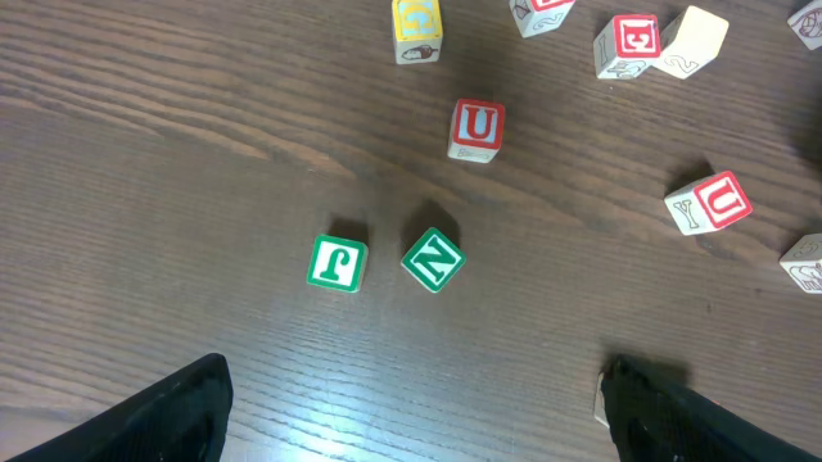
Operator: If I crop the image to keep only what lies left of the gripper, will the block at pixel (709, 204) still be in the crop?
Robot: no
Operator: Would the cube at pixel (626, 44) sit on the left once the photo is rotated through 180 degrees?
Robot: yes
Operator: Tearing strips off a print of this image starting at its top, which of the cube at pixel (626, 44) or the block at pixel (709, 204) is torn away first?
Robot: the cube
